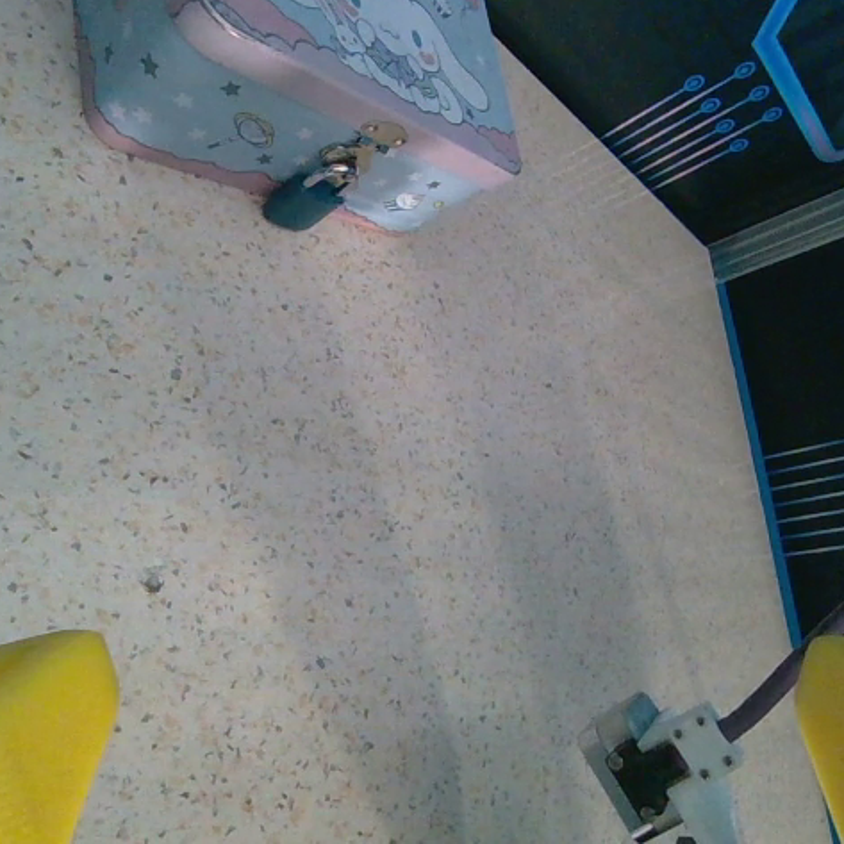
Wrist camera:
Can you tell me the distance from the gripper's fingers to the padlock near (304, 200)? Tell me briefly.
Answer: approx 23.8 centimetres
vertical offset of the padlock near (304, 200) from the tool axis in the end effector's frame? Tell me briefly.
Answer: Move 2.1 centimetres up.
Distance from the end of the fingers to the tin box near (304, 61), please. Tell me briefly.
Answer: Roughly 20.5 centimetres.
